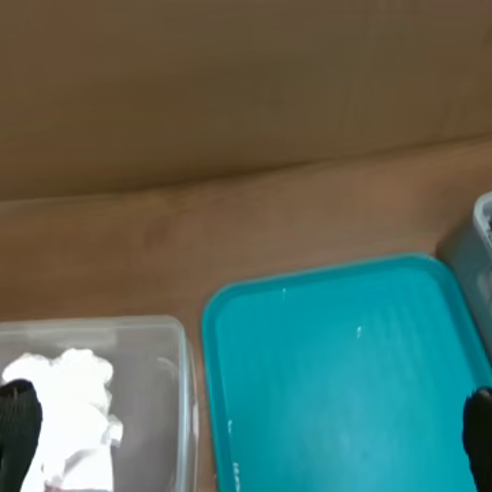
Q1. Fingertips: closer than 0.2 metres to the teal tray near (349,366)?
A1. no

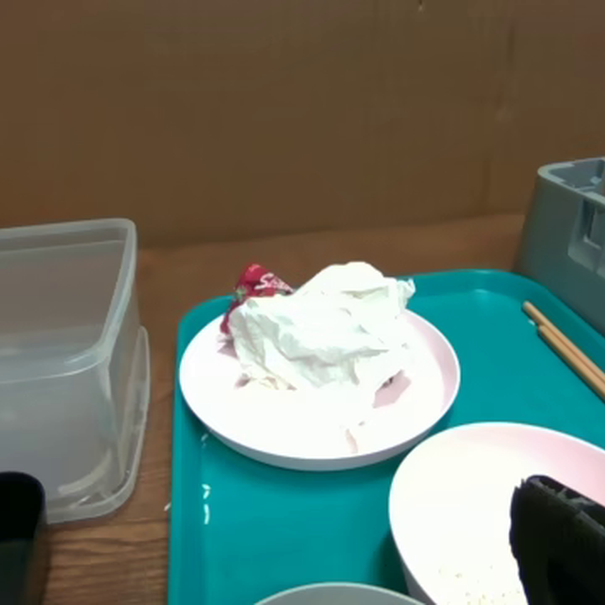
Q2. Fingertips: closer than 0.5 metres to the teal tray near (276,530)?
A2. yes

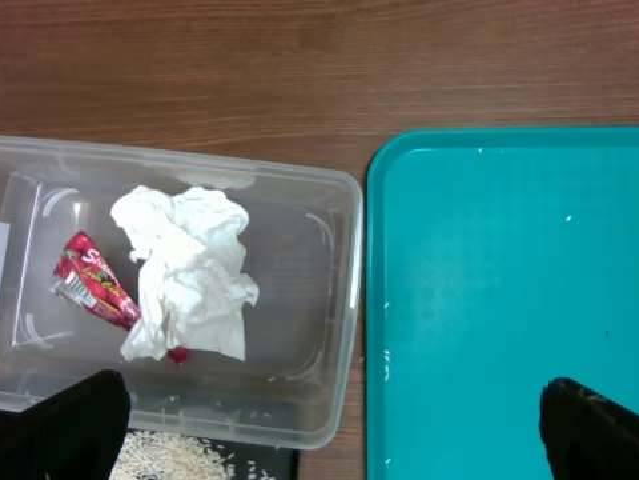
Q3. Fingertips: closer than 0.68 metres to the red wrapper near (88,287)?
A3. yes

